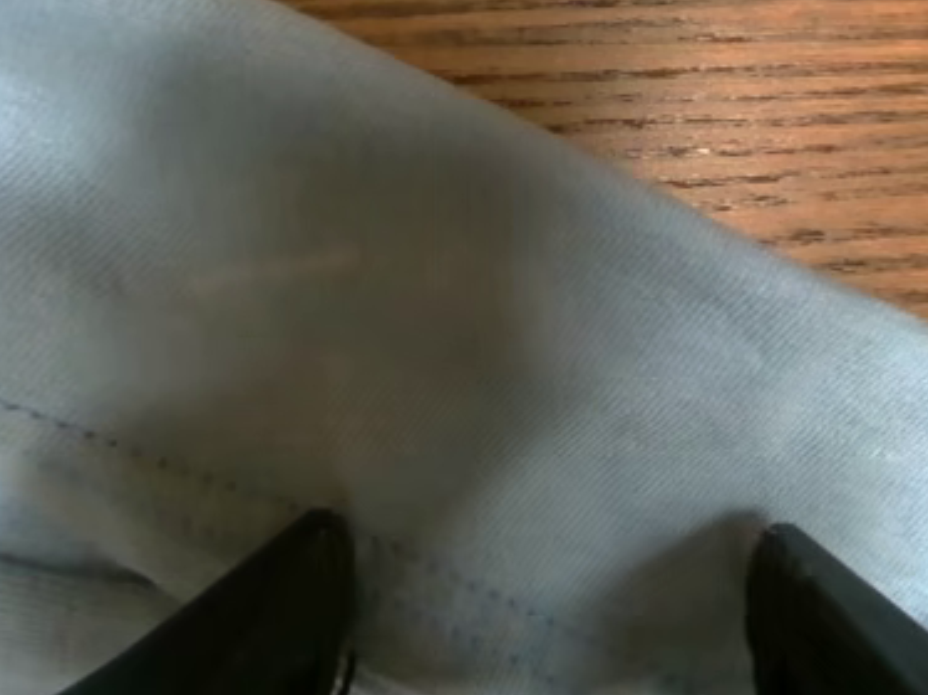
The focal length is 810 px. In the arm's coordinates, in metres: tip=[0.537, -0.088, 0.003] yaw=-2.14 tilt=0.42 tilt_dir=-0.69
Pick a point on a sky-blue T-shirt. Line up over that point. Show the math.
Sky-blue T-shirt: at (135, 321)
Where the gripper would land: (546, 541)
Error right in the picture ≈ -0.049 m
Error up in the picture ≈ 0.027 m
Picture right, in the arm's axes = (cos(yaw), sin(yaw)) = (cos(-2.14), sin(-2.14)) = (-0.539, -0.842)
Picture up, in the arm's axes = (-sin(yaw), cos(yaw)) = (0.842, -0.539)
Move = error right * picture right + error up * picture up = -0.049 * (-0.539, -0.842) + 0.027 * (0.842, -0.539) = (0.049, 0.027) m
Target = tip + move = (0.537, -0.088) + (0.049, 0.027) = (0.586, -0.061) m
Length of the move = sqrt(0.049^2 + 0.027^2) = 0.056 m
Already lined up (within 0.02 m)? 0.056 >= 0.02, so no
